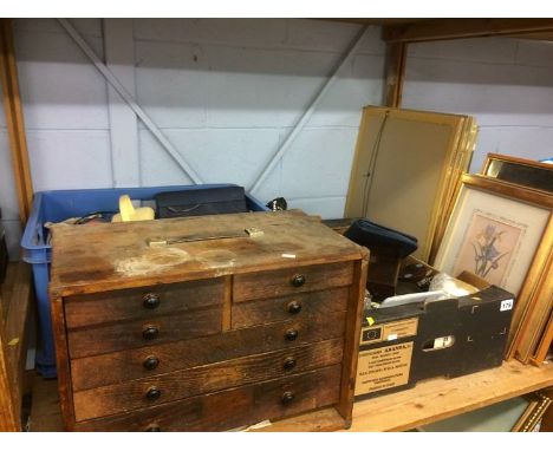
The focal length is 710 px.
1. How far into the scene is the picture frame glass near [492, 237], counting from the camera? (Unit: m) No need to be exact. Tell me briefly.
1.5 meters, roughly.
2. How far into the scene is pixel [104, 347], counting from the camera? (Unit: m) No need to be exact. Tell me briefly.
1.0 meters, roughly.
3. How far into the scene is the wooden tool chest near [203, 320], counting from the camera? (Unit: m) No need to be exact. Tell me briefly.
1.1 meters, roughly.
4. How far into the scene is the dark wooden drawer front near [201, 350], counting from the camera? (Unit: m) No need to be exact. Tell me briefly.
1.1 meters, roughly.
